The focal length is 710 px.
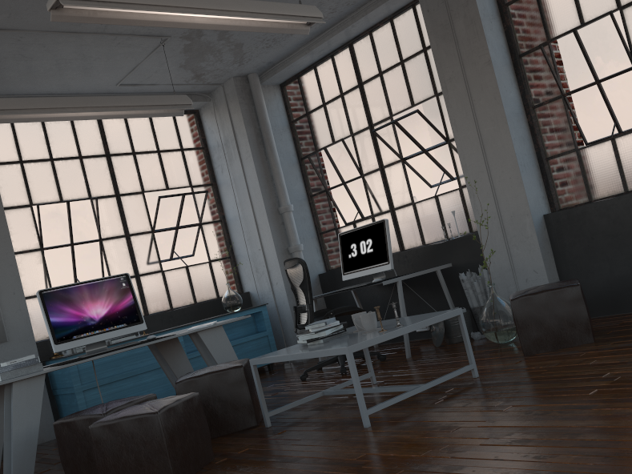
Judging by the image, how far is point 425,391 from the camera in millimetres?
4337

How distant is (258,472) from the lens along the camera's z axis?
340cm

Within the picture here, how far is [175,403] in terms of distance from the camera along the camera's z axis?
3726 mm

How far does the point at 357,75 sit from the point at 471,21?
5.69 feet

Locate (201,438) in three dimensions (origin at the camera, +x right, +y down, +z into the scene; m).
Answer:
(-0.62, 1.10, 3.86)

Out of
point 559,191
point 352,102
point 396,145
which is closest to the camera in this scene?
point 559,191

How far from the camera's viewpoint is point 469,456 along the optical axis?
2792 mm

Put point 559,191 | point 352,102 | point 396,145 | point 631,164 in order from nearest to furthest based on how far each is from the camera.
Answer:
point 631,164 → point 559,191 → point 396,145 → point 352,102

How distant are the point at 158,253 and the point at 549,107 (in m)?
4.41

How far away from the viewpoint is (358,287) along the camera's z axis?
6.30 meters

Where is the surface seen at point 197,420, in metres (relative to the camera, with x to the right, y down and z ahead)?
(-0.65, 1.00, 3.87)

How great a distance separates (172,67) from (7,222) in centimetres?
223

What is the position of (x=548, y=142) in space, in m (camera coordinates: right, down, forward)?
(1.94, -0.79, 5.90)

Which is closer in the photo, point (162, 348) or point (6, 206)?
point (162, 348)

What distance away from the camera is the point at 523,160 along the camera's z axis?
5.83 metres

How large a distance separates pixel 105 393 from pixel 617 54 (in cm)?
518

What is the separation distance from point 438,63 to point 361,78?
4.36ft

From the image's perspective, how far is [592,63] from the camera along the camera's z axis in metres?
5.47

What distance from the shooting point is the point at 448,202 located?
267 inches

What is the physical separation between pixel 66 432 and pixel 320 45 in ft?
15.4

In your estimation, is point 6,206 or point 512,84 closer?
point 512,84

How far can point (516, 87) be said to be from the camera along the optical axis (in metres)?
5.98

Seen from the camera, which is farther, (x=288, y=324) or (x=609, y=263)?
(x=288, y=324)
